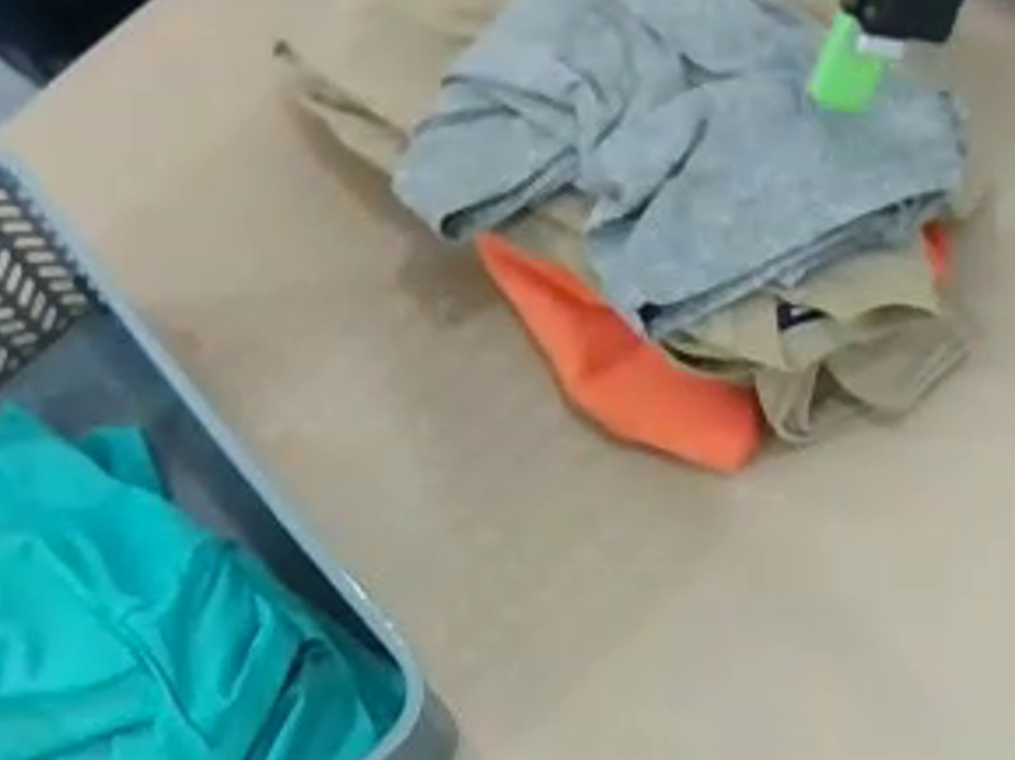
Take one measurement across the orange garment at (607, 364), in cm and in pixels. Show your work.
Actual size ≈ 12.5 cm
Endpoints: (508, 302), (751, 455)
Size in the image = sqrt((751 - 508)^2 + (455 - 302)^2) = 287 px
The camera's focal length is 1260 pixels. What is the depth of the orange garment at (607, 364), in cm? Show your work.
Depth = focal length * actual size / size in the image = 1260 * 12.5 / 287 = 54.9 cm
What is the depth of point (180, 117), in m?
0.61
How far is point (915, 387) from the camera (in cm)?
53.5
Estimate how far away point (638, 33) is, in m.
0.51
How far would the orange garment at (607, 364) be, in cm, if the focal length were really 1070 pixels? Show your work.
Depth = focal length * actual size / size in the image = 1070 * 12.5 / 287 = 46.6 cm
